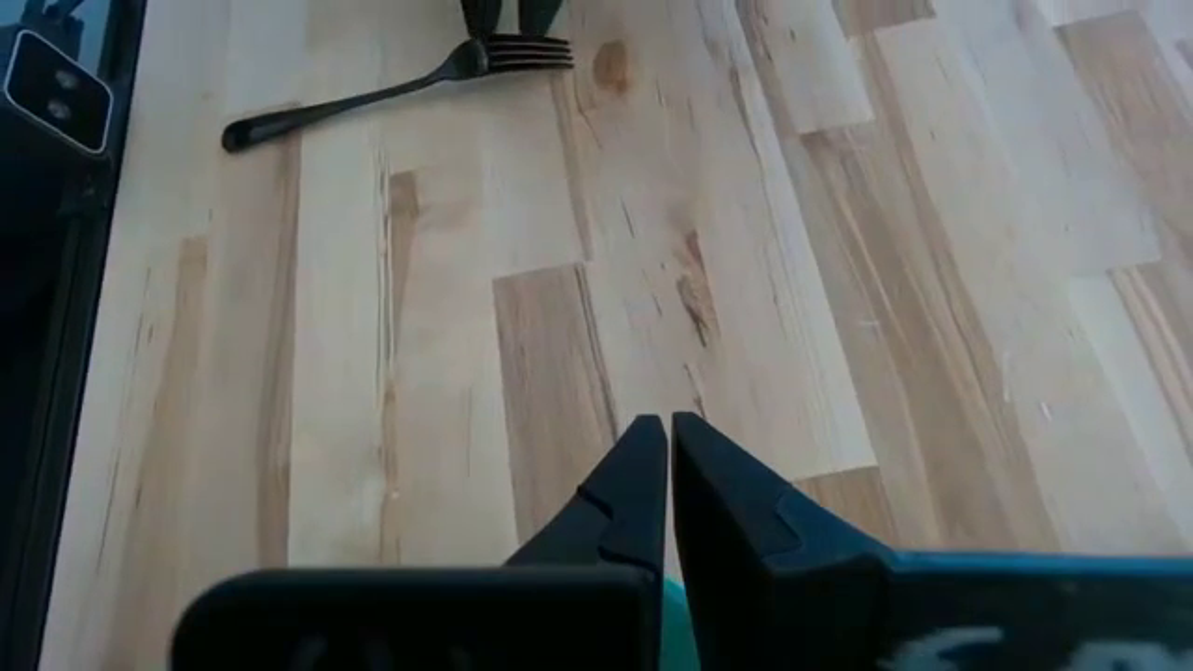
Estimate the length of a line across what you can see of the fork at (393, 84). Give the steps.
True size ≈ 17.4 cm
Edges: (224, 128), (565, 41)
Size in pixels = √((565 - 224)² + (128 - 41)²) = 352 px
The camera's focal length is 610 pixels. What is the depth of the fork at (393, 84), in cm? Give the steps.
Distance = focal length × true size / size in pixels = 610 × 17.4 / 352 = 30.2 cm
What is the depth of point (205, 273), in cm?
27.5
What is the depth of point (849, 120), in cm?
26.7
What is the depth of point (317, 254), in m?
0.272
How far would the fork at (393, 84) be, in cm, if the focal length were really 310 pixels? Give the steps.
Distance = focal length × true size / size in pixels = 310 × 17.4 / 352 = 15.3 cm
